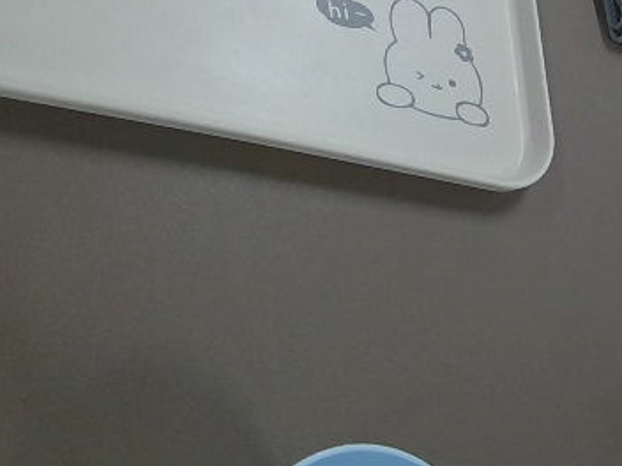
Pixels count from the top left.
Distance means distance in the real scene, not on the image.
Give an estimate of the distance between the spot at <333, 82> and the spot at <168, 382>.
Answer:
about 14 cm
Give an estimate of the distance between the spot at <407, 262> and the spot at <189, 50>.
Answer:
about 12 cm
Give an estimate of the distance between the spot at <174, 419> and the spot at <313, 295>.
Answer:
about 7 cm
The spot at <189, 50> or the spot at <174, 419>, farther from camera?
Answer:
the spot at <189, 50>
